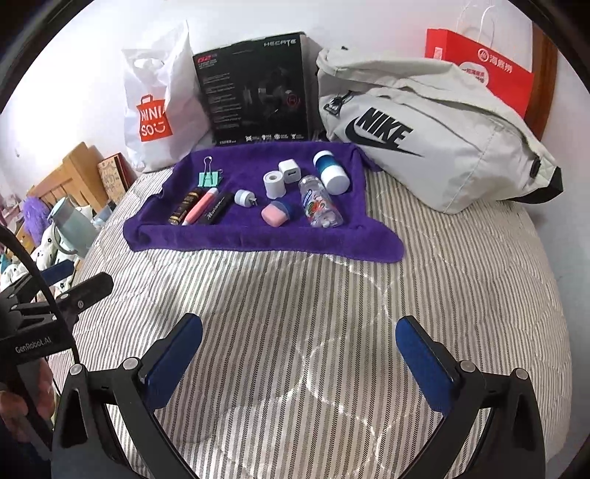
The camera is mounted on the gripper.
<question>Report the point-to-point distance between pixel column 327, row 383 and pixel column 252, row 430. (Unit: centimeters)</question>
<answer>8.6 cm.</answer>
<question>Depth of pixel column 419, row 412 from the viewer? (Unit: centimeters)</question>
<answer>15.1 cm.</answer>
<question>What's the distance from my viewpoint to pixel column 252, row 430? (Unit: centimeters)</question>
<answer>15.8 cm.</answer>
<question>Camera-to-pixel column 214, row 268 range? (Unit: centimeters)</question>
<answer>27.2 cm.</answer>
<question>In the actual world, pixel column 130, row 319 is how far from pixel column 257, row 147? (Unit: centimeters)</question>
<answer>35.0 cm.</answer>
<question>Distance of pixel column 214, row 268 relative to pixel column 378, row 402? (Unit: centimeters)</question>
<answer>24.0 cm.</answer>
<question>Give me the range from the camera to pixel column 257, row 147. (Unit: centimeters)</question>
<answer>37.7 cm.</answer>
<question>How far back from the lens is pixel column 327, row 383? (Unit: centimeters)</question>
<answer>18.1 cm.</answer>
